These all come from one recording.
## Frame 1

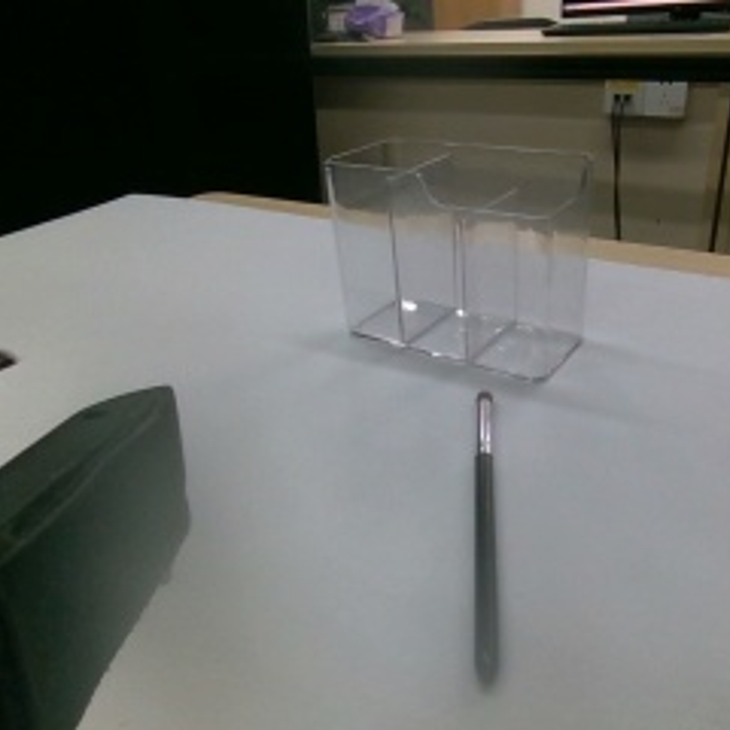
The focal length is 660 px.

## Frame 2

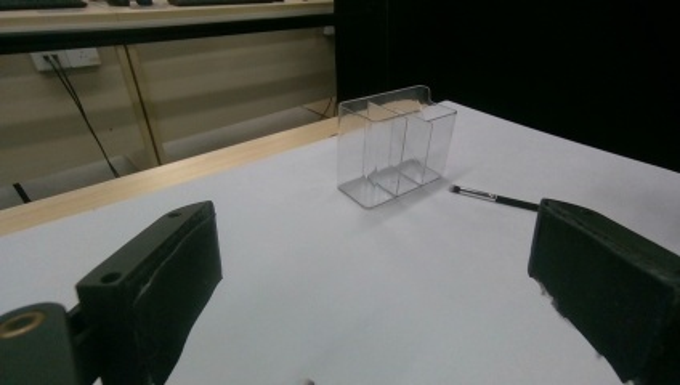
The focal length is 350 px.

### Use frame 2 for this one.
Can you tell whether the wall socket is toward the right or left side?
left

